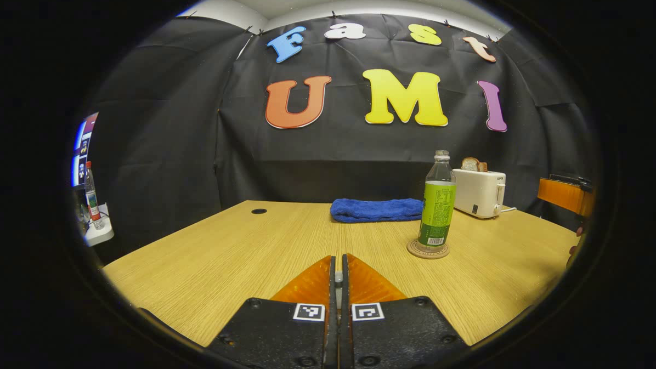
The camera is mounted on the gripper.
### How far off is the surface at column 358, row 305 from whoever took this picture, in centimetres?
The camera is 6.7 centimetres from the surface at column 358, row 305.

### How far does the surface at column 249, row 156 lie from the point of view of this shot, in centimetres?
69.6 centimetres.

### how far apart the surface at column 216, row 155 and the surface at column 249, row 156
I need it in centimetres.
It's about 19.5 centimetres.

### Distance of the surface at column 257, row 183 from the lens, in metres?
Depth: 0.714 metres.

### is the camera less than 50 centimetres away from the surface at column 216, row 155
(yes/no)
No.

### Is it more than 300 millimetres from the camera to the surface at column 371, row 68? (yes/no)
Yes.

